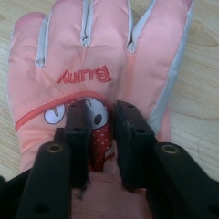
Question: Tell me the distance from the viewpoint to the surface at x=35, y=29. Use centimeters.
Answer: Approx. 10.7 centimeters.

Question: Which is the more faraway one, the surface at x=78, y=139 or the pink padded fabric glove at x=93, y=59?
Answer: The pink padded fabric glove at x=93, y=59.

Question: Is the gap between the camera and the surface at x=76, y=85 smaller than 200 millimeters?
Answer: Yes.

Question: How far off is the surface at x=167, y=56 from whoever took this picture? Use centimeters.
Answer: Approx. 10.5 centimeters.

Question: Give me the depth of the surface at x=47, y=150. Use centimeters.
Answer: Approx. 6.7 centimeters.

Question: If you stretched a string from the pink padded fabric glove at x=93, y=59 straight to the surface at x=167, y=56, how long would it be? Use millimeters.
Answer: Approx. 37 millimeters.

